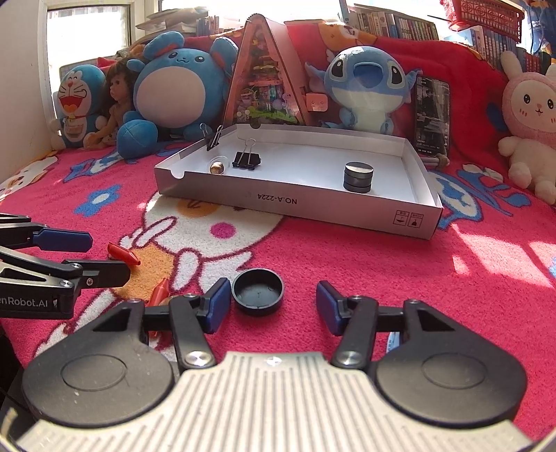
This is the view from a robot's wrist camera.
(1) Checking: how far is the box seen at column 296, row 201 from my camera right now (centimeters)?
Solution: 23.2
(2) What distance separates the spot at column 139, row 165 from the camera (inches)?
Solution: 14.7
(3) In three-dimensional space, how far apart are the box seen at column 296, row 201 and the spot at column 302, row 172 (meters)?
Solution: 0.106
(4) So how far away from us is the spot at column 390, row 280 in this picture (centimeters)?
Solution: 17.5
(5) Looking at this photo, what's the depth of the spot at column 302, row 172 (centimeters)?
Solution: 32.7
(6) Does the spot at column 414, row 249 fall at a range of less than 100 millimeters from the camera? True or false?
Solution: False.
